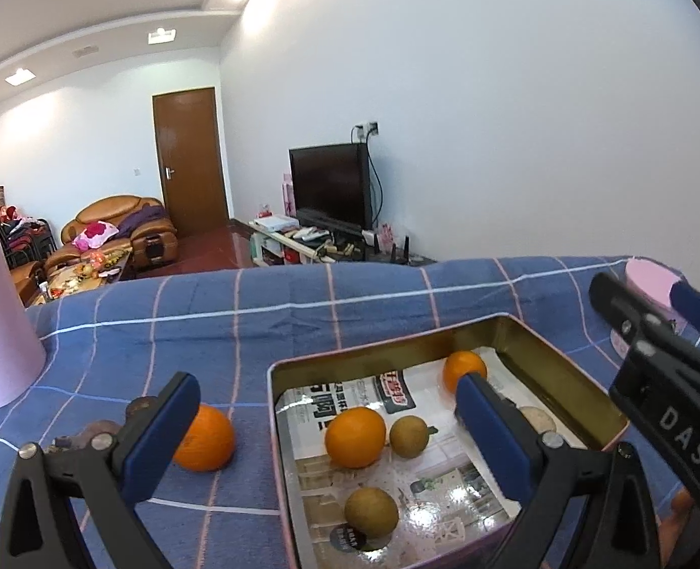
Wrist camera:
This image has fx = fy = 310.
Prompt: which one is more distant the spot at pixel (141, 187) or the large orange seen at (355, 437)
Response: The spot at pixel (141, 187) is deeper.

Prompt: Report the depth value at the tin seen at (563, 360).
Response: 17.8 cm or so.

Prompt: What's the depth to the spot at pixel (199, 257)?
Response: Somewhere near 298.9 cm.

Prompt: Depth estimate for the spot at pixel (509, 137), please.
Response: Estimated at 92.9 cm.

